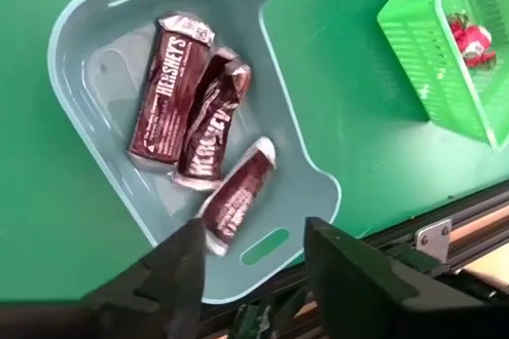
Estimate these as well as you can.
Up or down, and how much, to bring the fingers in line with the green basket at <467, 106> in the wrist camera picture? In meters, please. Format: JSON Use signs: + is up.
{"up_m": 0.019}
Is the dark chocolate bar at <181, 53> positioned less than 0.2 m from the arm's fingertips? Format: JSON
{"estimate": true}
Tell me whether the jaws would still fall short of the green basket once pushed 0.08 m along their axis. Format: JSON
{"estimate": true}
